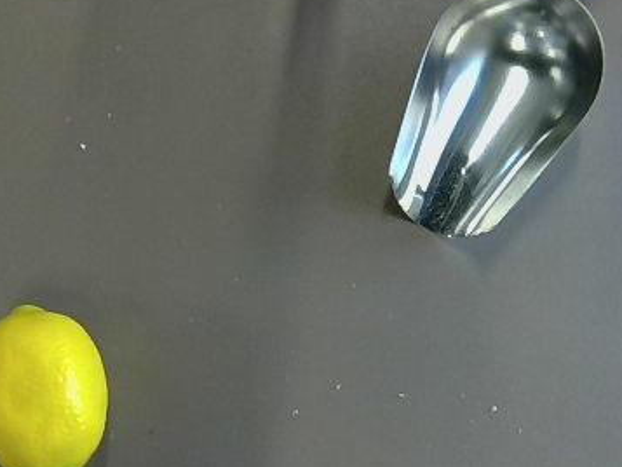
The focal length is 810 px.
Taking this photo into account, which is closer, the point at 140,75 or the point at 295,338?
the point at 295,338

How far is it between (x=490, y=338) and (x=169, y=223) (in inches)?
7.63

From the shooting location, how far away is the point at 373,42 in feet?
1.59

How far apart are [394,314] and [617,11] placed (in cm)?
23.3

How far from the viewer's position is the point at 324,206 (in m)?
0.47

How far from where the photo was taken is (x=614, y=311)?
449 mm

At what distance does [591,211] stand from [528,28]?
0.366 ft

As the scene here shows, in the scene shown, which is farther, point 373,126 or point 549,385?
point 373,126

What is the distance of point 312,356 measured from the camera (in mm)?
450

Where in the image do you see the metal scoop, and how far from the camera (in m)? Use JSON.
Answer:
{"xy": [495, 112], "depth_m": 0.445}

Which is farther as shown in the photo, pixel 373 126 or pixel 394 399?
pixel 373 126

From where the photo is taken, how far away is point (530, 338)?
1.470ft

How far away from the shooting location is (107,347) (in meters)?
0.46

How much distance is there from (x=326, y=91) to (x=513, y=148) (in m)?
0.12

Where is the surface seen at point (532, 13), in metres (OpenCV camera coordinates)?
(0.125, -0.125, 0.449)

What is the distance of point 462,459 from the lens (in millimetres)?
437

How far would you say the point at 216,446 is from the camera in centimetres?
44.3

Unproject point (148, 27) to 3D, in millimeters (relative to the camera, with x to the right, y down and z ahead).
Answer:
(-97, -125, 491)
